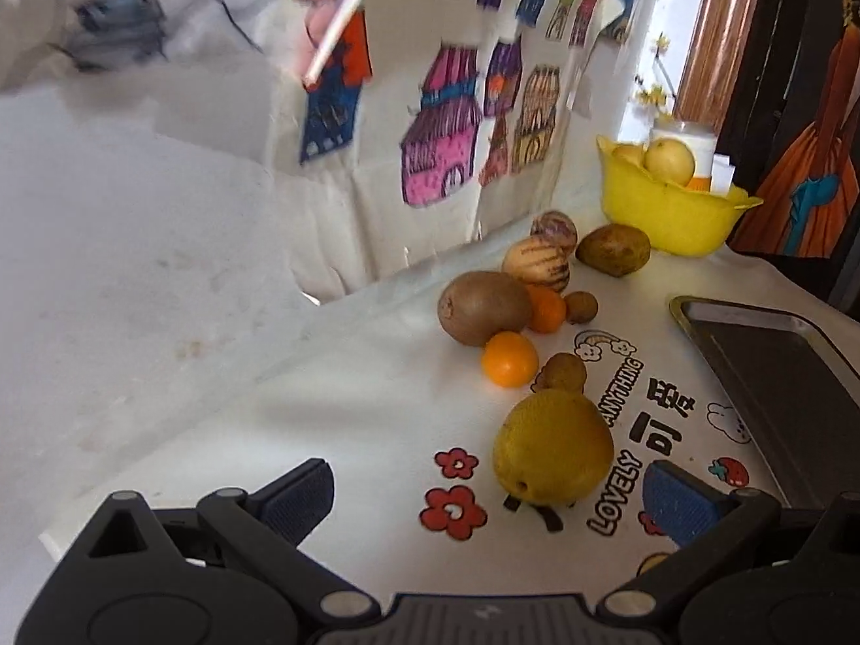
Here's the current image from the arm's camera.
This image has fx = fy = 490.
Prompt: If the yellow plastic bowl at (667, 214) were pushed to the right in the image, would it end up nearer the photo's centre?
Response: No

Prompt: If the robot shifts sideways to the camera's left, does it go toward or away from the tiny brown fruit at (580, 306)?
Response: Away from

